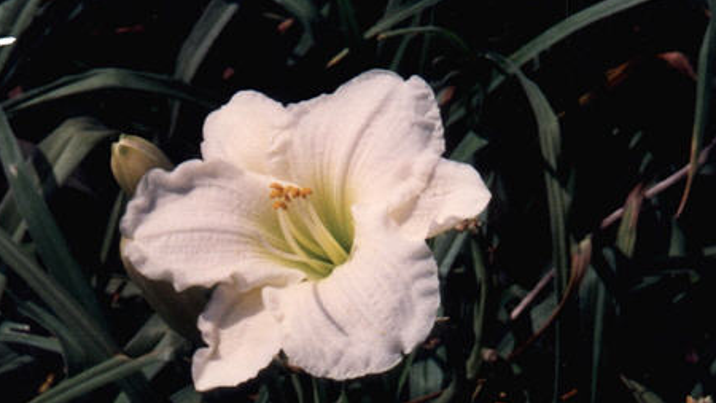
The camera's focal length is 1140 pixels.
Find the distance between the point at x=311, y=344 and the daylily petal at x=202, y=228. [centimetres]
roughly 6 centimetres
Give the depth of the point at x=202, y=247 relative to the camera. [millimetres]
roughly 377 millimetres
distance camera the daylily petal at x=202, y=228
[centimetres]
roughly 38 centimetres
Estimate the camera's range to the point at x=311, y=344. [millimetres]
roughly 352 millimetres
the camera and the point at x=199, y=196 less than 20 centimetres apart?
no
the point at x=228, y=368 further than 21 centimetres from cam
yes
